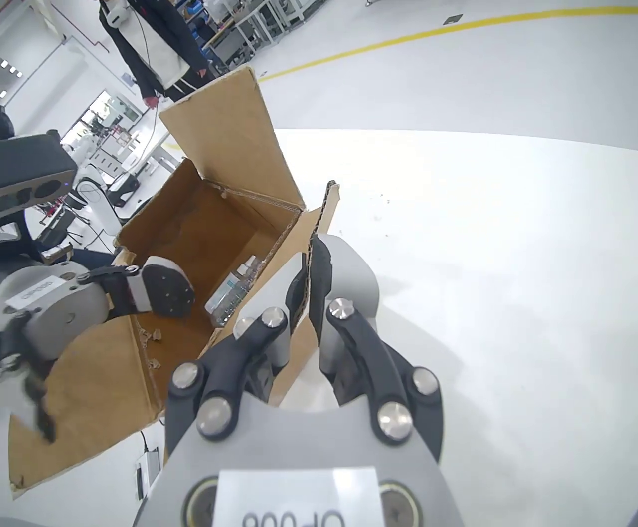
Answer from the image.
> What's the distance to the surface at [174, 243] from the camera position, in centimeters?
It's about 42.8 centimeters away.
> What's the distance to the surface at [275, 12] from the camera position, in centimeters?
It's about 363.4 centimeters away.
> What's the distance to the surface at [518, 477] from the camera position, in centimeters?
It's about 17.3 centimeters away.
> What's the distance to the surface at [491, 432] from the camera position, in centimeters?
It's about 19.7 centimeters away.
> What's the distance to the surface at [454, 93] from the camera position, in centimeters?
It's about 121.3 centimeters away.
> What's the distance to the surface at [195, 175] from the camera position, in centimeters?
It's about 40.7 centimeters away.
